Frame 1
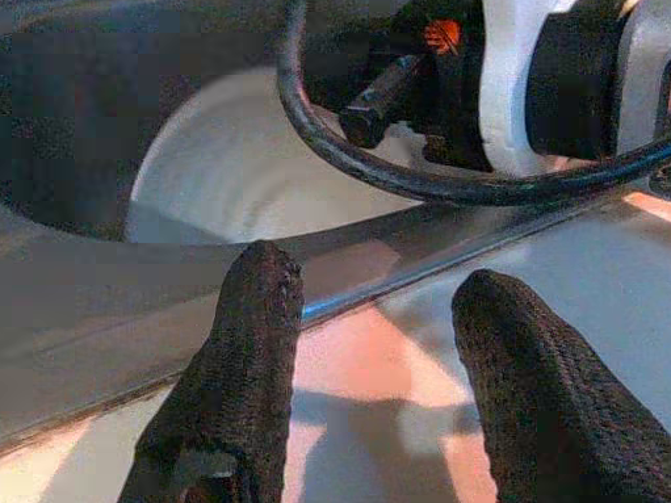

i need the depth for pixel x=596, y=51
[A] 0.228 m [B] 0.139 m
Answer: B
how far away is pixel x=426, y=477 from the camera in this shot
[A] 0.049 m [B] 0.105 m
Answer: B
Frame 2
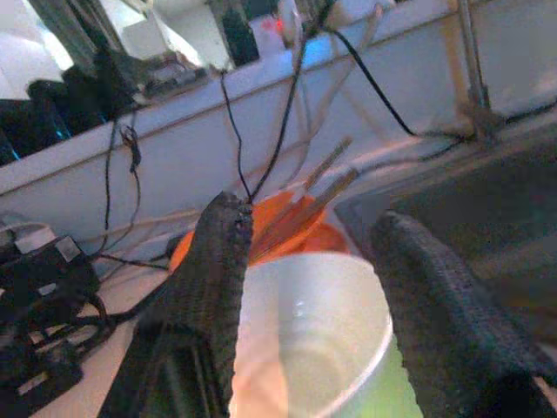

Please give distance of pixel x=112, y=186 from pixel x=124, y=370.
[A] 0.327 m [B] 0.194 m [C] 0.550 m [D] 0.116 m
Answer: C
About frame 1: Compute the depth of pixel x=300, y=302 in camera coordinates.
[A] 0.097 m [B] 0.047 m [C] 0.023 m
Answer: A
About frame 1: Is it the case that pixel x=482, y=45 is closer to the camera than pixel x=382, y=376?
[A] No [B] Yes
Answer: A
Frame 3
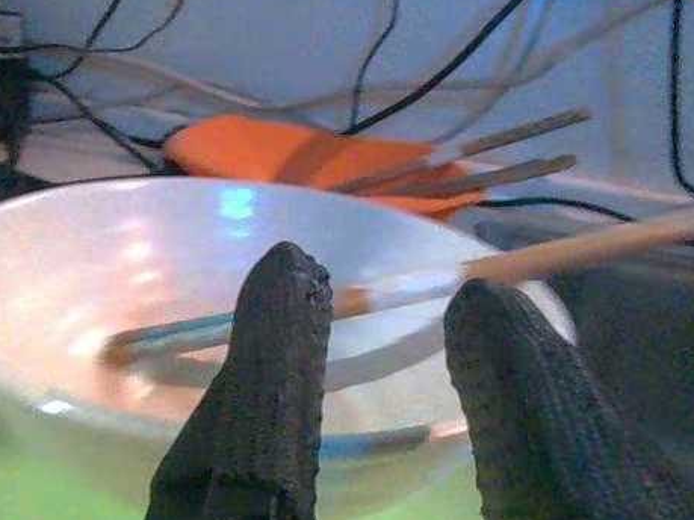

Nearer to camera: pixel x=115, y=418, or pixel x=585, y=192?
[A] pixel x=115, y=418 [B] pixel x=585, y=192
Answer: A
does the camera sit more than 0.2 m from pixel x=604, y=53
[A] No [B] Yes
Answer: B
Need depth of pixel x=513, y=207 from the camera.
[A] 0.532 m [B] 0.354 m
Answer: A
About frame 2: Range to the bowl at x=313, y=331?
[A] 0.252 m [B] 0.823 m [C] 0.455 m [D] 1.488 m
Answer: A
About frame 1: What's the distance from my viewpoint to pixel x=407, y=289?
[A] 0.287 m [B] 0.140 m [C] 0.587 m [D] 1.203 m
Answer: B
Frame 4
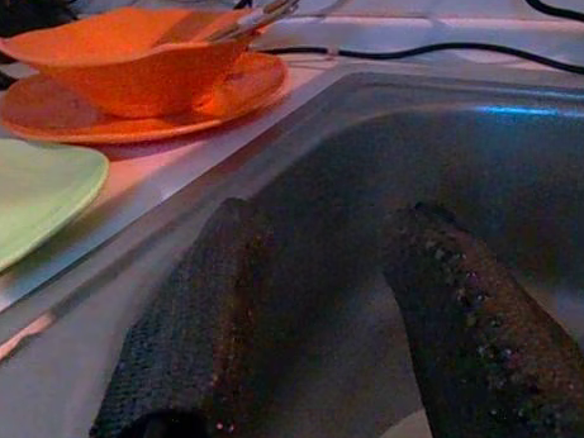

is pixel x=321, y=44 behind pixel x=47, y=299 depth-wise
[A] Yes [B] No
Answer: A
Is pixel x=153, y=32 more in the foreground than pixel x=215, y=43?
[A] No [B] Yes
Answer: A
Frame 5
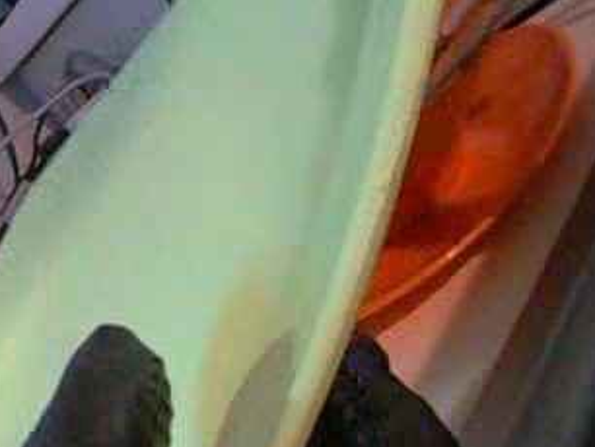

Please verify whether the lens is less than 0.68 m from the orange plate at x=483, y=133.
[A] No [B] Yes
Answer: B
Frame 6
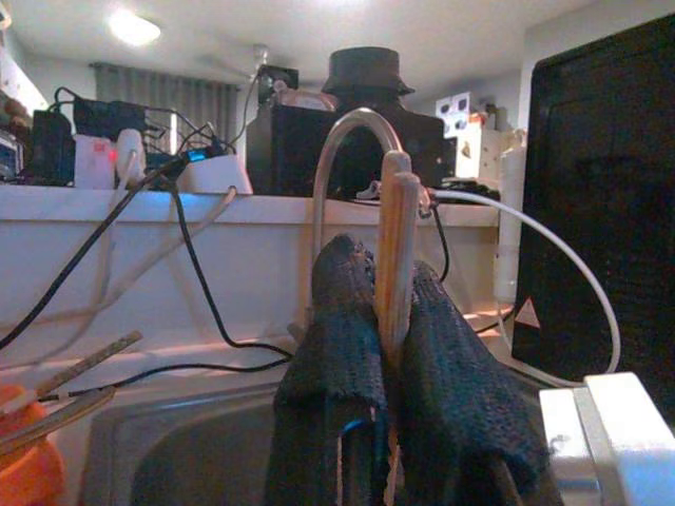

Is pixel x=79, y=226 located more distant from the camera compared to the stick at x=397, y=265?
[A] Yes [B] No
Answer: A
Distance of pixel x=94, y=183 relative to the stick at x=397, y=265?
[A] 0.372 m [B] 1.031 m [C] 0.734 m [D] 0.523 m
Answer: D
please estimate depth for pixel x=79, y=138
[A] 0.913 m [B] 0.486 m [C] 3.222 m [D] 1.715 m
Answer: B
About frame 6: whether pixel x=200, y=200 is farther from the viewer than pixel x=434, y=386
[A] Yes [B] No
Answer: A
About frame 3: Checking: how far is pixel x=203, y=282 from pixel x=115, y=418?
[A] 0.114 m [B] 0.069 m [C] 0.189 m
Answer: A
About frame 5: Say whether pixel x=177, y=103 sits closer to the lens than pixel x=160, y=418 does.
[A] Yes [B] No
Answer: B
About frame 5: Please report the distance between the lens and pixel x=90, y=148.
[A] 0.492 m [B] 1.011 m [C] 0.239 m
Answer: C
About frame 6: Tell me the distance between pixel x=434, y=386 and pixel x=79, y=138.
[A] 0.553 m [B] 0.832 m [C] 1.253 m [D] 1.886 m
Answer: A
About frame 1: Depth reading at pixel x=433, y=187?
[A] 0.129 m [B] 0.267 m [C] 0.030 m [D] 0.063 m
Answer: A
